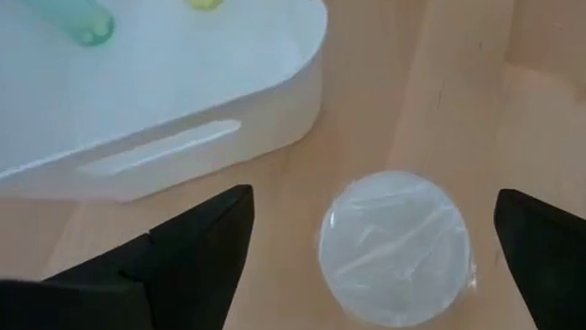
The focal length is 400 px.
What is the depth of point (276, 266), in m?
0.181
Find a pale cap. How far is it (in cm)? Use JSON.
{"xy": [396, 246], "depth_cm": 11.8}
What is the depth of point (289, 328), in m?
0.173
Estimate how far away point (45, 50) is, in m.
0.200
